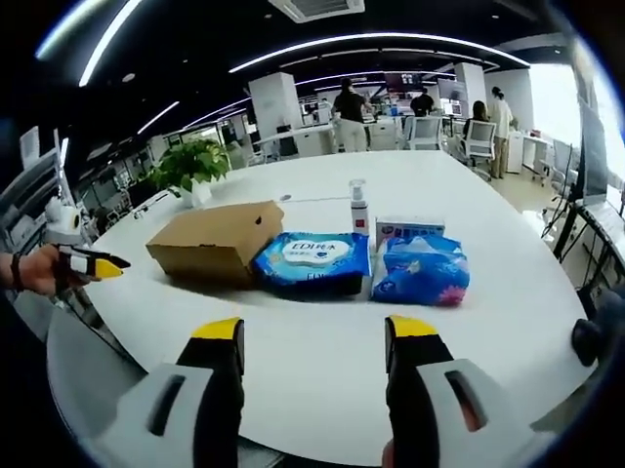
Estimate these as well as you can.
Weighing the surface at [458, 262] against the surface at [148, 306] for camera distance, the nearer is the surface at [458, 262].
Of the surface at [393, 222] and the surface at [405, 78], the camera is farther from the surface at [405, 78].
The camera is separated from the surface at [472, 150] by 1.92 metres.
The camera's distance to the surface at [354, 94] comes out to 2.22 metres.
The range from the camera to the surface at [301, 274] is 0.29 metres.
